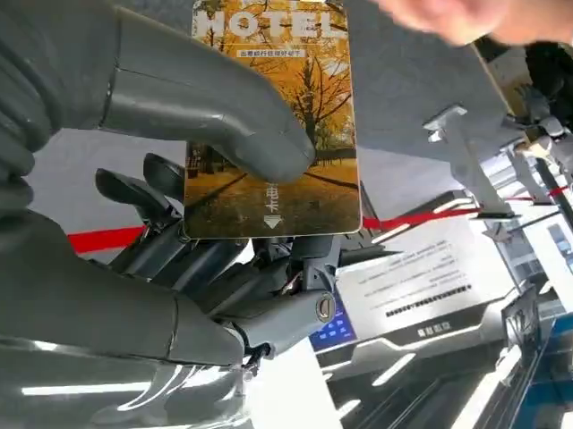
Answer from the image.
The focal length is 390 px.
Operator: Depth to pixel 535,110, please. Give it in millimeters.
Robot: 1530
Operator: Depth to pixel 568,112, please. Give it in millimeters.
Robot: 1549
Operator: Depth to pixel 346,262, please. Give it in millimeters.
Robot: 1162
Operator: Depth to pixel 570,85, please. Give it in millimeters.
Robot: 1560
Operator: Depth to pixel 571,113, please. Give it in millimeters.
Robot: 1547
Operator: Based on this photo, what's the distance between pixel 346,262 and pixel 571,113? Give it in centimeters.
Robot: 120.8
